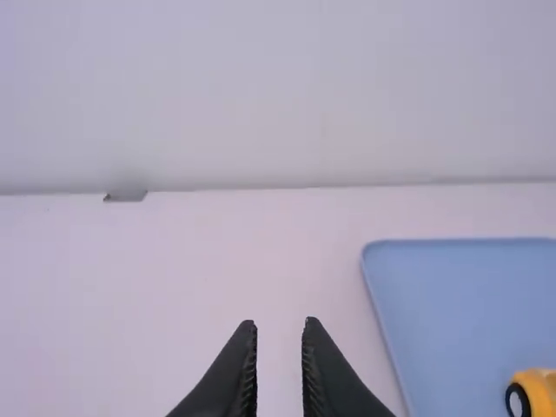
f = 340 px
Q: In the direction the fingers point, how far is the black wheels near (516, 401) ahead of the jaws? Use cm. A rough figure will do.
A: 10 centimetres
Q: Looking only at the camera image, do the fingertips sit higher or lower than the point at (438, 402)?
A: higher
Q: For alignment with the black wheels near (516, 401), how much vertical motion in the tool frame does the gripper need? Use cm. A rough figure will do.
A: down: 17 centimetres
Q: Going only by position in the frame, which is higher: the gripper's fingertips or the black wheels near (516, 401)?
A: the gripper's fingertips
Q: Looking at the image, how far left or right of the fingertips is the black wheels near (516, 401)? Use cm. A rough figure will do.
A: right: 18 centimetres
